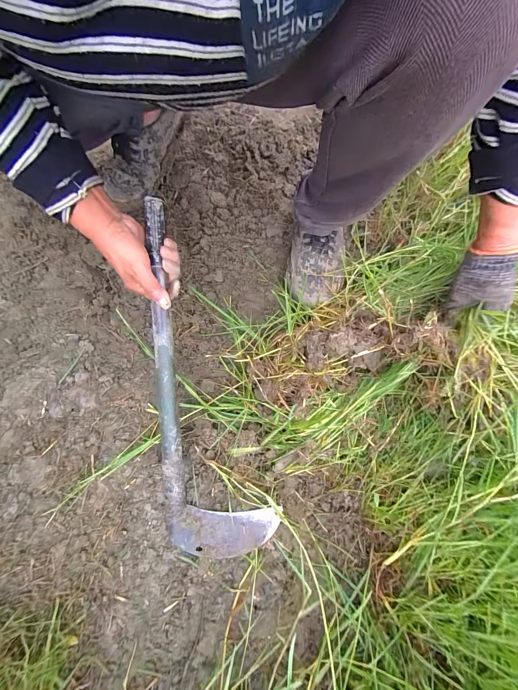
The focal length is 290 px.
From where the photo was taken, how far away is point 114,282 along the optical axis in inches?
20.53

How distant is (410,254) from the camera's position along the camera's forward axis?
1.560 ft

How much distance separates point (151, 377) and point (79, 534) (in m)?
0.220

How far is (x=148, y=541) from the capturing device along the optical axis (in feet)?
1.293

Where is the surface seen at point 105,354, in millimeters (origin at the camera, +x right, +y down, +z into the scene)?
(-233, 14, 443)

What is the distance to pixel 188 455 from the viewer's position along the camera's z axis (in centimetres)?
43.4

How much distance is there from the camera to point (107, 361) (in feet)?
1.445

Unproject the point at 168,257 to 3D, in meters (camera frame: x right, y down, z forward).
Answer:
(-0.121, -0.116, 0.390)

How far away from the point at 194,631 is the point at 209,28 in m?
0.586

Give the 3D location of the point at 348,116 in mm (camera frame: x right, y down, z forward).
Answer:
(74, -190, 244)

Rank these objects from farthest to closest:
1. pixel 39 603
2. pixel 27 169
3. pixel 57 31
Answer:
pixel 39 603, pixel 27 169, pixel 57 31

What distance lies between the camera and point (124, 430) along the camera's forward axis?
0.418m

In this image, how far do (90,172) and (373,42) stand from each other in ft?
0.965

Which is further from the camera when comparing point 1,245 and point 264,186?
point 264,186

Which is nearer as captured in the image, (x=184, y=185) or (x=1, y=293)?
(x=1, y=293)

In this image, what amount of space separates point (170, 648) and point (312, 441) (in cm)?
31.7

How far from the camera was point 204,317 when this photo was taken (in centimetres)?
51.8

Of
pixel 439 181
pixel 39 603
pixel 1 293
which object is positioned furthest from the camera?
pixel 439 181

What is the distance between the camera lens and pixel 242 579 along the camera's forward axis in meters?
0.393

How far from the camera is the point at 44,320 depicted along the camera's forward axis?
17.60 inches

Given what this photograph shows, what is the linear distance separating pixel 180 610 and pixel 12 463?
0.964 feet

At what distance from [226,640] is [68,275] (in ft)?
1.835
